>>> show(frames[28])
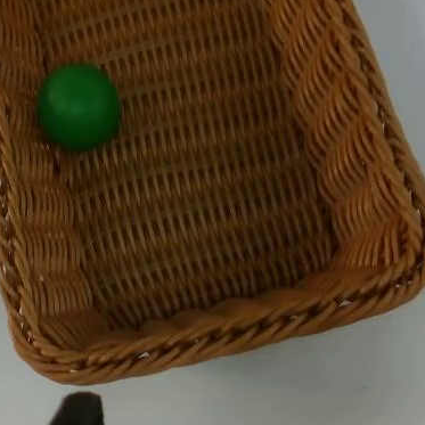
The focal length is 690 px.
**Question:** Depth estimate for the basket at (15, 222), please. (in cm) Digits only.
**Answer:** 31.6

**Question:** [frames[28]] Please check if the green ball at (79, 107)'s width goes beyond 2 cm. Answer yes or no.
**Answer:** Yes

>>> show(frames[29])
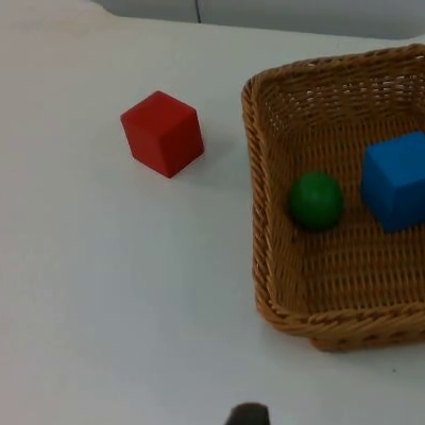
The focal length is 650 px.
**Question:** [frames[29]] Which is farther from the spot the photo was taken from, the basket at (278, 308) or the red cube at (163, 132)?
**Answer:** red cube

